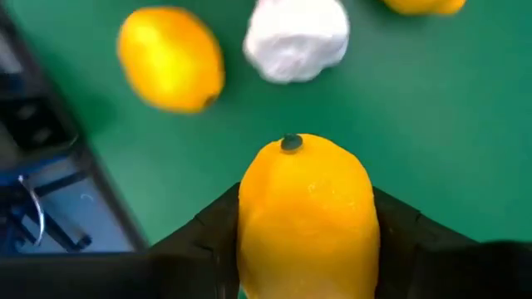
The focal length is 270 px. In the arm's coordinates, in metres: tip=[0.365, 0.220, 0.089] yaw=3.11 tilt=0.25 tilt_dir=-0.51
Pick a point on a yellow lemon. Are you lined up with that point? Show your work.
Yellow lemon: pixel (305, 203)
Going straight down, the gripper lands at: (291, 194)
Gap right in the image ~ 0.008 m
Gap up in the image ~ 0.013 m, after correcting for the viewing angle (in raw pixels, the point is below the landing spot)
Image right, in the arm's axes = (cos(yaw), sin(yaw)) = (cos(3.11), sin(3.11)) = (-1.000, 0.032)
Image up, in the arm's axes = (-sin(yaw), cos(yaw)) = (-0.032, -1.000)
Move = gap right * image right + gap up * image up = 0.008 * (-1.000, 0.032) + 0.013 * (-0.032, -1.000) = (-0.008, -0.013) m
Target = tip + move = (0.365, 0.220) + (-0.008, -0.013) = (0.357, 0.207) m
Length of the move = sqrt((-0.008)**2 + (-0.013)**2) = 0.015 m
Lined up (within 0.02 m)? 0.015 < 0.02, so yes
